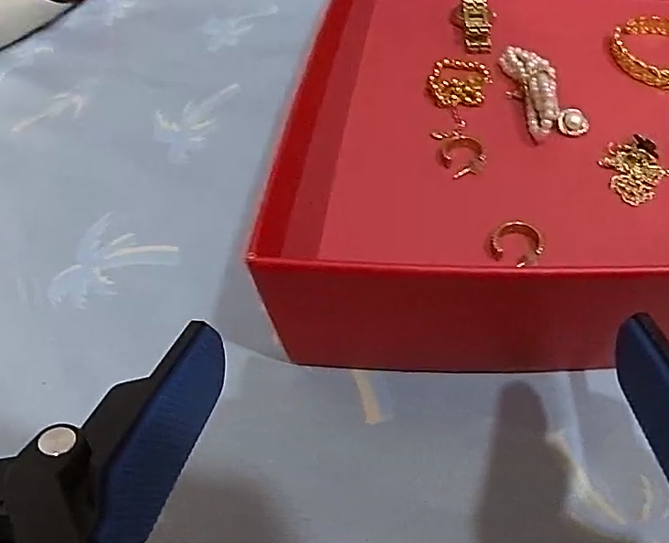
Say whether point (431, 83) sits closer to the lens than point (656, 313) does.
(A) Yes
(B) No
(B)
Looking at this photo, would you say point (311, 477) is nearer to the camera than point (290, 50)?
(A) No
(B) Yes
(B)
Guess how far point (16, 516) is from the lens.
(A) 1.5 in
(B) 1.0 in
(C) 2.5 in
(C)
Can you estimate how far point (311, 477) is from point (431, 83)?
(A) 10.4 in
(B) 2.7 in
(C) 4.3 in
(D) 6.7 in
(D)
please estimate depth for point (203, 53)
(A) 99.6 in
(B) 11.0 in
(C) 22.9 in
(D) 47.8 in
(B)
